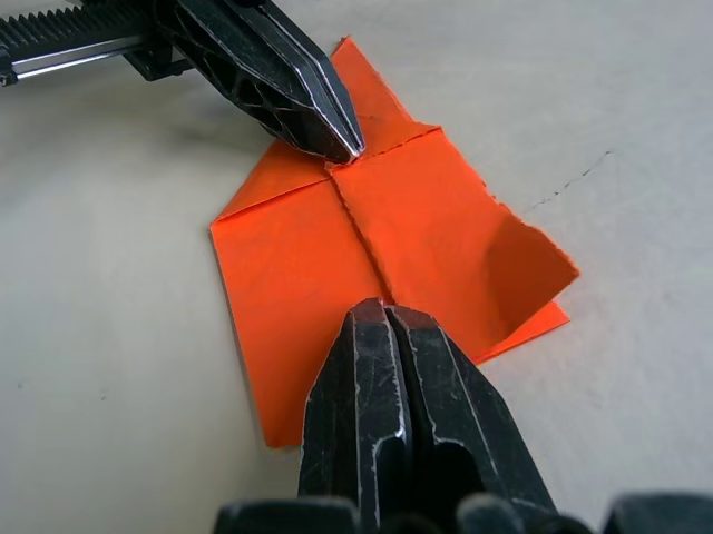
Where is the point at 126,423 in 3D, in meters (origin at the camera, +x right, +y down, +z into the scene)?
(-0.053, 0.037, 0.099)

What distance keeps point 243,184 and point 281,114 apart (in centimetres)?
2.5

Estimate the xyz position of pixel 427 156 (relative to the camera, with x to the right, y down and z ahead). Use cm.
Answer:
(2.3, -3.4, 13.5)

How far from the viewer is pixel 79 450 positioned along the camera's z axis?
0.10 m

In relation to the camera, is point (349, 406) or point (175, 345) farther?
point (175, 345)

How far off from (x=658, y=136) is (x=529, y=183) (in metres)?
0.05

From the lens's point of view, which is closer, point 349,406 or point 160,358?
point 349,406

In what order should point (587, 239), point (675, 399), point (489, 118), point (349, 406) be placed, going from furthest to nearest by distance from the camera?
point (489, 118) → point (587, 239) → point (675, 399) → point (349, 406)

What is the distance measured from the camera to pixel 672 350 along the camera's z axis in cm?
9.9

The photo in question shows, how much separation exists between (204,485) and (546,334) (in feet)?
0.27

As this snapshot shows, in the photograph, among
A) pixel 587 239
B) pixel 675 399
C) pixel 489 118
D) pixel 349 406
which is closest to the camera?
pixel 349 406

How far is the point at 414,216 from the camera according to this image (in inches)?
4.84

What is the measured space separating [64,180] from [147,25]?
5.7cm

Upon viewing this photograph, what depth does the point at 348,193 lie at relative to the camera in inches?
5.14

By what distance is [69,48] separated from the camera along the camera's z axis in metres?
0.12

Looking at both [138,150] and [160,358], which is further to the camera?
[138,150]

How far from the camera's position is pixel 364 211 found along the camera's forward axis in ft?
0.41

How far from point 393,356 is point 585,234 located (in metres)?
0.08

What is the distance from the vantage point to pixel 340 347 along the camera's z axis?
0.253 feet

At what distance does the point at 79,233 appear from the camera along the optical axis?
0.425ft

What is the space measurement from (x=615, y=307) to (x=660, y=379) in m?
0.02

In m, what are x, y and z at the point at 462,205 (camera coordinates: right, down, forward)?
(0.031, -0.017, 0.123)

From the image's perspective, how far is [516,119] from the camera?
0.14 meters
